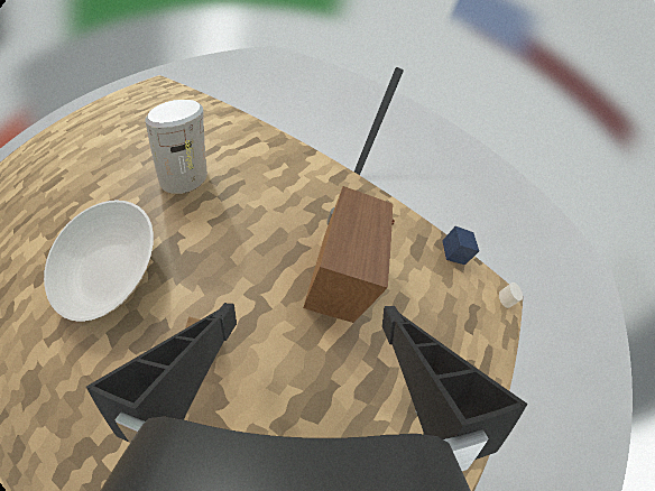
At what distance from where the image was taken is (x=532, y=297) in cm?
162.3

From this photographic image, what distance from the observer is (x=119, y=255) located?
223 millimetres

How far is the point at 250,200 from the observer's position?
0.323m

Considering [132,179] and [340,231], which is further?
[132,179]

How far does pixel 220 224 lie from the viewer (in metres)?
0.288

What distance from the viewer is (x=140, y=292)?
21.3 centimetres

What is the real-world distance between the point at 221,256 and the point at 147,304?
0.099m

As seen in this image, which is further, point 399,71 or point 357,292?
point 399,71

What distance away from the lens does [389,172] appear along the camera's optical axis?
2064 millimetres

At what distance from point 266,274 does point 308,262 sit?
0.051 metres

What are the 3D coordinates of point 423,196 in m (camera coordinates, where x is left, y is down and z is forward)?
(-0.796, -0.406, 1.976)

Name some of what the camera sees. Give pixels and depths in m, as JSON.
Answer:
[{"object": "block", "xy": [352, 257], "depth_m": 0.201}, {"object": "bowl", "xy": [98, 260], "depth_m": 0.210}, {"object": "can", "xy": [177, 145], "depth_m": 0.240}, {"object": "cap", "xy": [510, 295], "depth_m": 0.306}]

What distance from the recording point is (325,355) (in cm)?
22.9

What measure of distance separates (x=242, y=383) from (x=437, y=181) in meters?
2.430

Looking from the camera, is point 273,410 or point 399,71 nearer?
point 273,410

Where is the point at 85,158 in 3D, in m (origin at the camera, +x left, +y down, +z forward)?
(0.444, -0.159, 0.294)

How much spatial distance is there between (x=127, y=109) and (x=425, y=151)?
2.742 m

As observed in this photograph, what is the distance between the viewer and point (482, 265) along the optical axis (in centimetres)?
36.2
